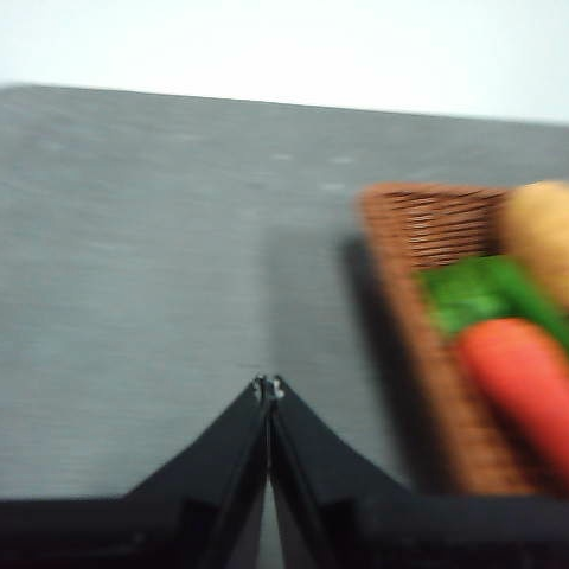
Camera distance of the carrot, in centimeters? Round it. Write numbers in words. Twenty-five centimetres.
Sideways distance, fingertips to the wicker basket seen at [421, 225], in centimeters? Round it. Write numbers in words. Eleven centimetres to the right.
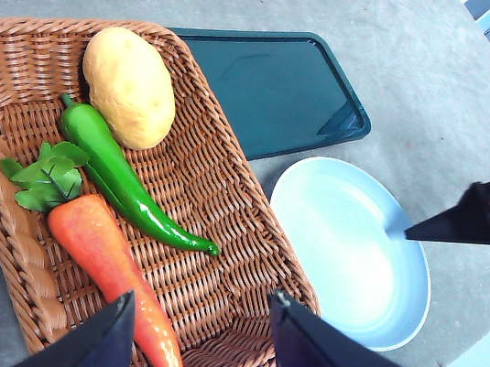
Camera distance of the carrot, in centimeters? Round it. Write numbers in words. Twenty-seven centimetres.
Sideways distance, fingertips to the wicker basket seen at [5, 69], in centimeters? Round it. Write numbers in words. Fifteen centimetres to the left.
